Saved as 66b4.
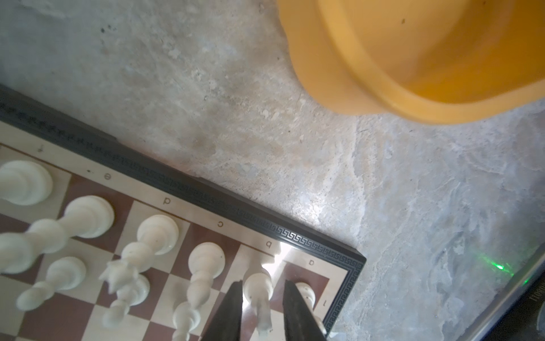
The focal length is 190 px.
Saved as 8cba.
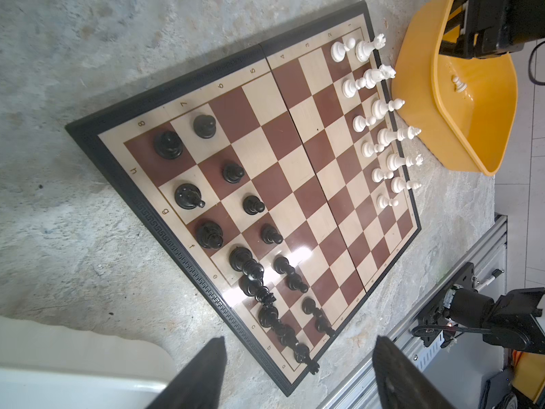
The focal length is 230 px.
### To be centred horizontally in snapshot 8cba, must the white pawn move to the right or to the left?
left

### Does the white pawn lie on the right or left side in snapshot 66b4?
left

